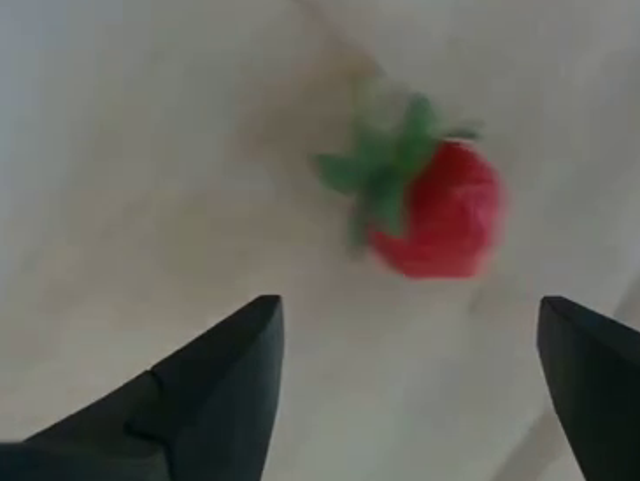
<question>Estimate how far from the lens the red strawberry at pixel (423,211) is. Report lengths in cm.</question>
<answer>About 12.5 centimetres</answer>
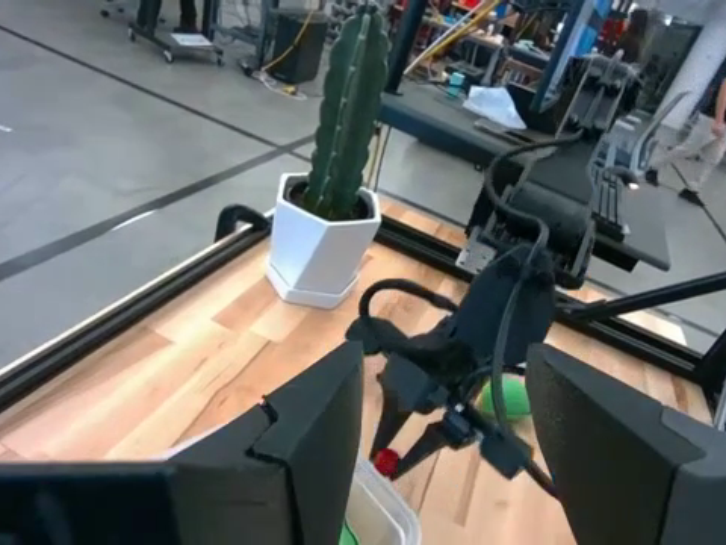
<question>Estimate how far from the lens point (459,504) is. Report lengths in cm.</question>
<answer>About 47.6 centimetres</answer>
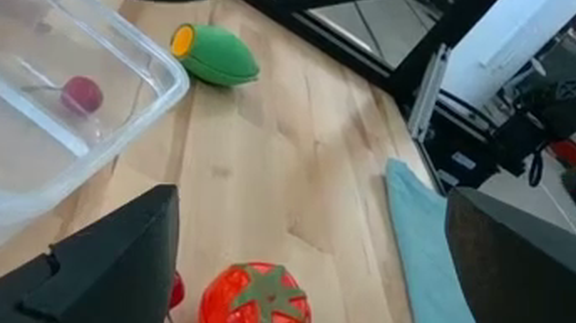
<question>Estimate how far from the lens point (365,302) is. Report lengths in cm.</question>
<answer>About 41.0 centimetres</answer>
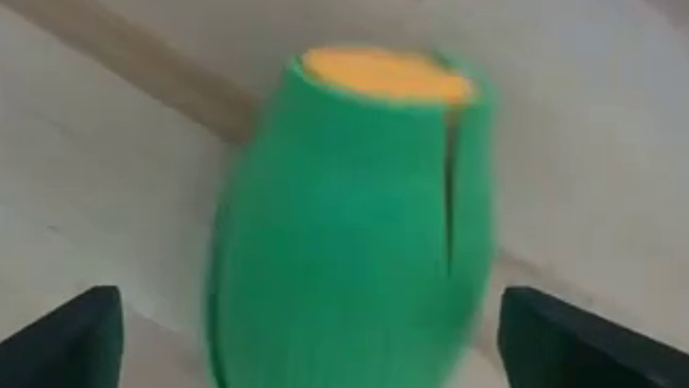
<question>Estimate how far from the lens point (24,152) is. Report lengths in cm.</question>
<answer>About 13.6 centimetres</answer>
